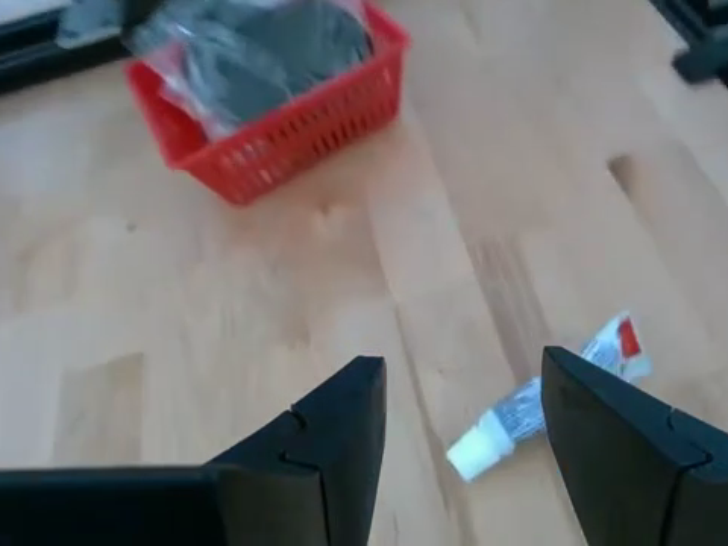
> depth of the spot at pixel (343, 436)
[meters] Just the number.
0.07
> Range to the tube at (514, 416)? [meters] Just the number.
0.20
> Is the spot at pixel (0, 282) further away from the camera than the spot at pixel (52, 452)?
Yes.
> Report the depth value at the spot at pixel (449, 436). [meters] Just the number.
0.22
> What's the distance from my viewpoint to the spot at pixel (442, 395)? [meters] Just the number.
0.23
